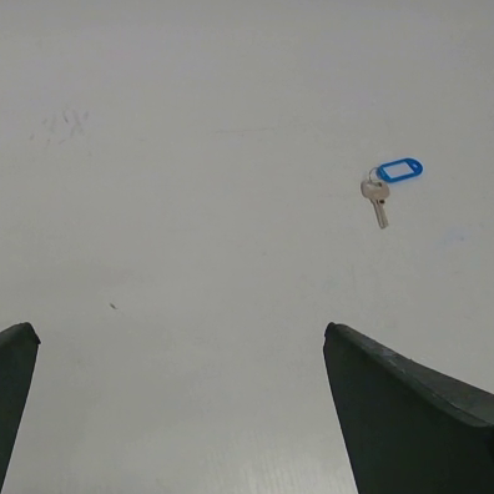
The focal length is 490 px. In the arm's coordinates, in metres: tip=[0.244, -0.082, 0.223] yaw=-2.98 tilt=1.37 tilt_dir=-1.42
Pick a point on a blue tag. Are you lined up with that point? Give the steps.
Blue tag: at (414, 169)
Going straight down, the gripper lands at: (169, 447)
Error right in the picture ~ 0.234 m
Error up in the picture ~ 0.257 m
Picture right, in the arm's axes = (cos(yaw), sin(yaw)) = (cos(-2.98), sin(-2.98)) = (-0.987, -0.161)
Picture up, in the arm's axes = (-sin(yaw), cos(yaw)) = (0.161, -0.987)
Move = error right * picture right + error up * picture up = 0.234 * (-0.987, -0.161) + 0.257 * (0.161, -0.987) = (-0.190, -0.291) m
New position = tip + move = (0.244, -0.082) + (-0.190, -0.291) = (0.054, -0.373) m
Length of the move = sqrt((-0.190)**2 + (-0.291)**2) = 0.348 m
Lined up (within 0.02 m)? 0.348 >= 0.02, so no
